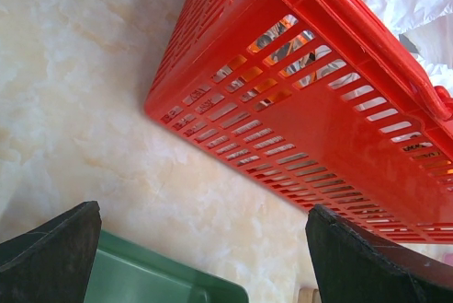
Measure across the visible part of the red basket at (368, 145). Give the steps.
True size ≈ 24.0 cm
Edges: (149, 94), (446, 94)
Apparent size = 446 − 149 = 297 px
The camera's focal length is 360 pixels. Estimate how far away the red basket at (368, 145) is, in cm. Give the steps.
Distance from the camera = focal length × true size / apparent size = 360 × 24.0 / 297 = 29.1 cm
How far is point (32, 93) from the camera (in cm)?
31.8
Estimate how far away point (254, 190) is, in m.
0.446
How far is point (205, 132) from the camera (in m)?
0.361
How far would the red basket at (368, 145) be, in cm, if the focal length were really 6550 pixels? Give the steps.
Distance from the camera = focal length × true size / apparent size = 6550 × 24.0 / 297 = 529.3 cm
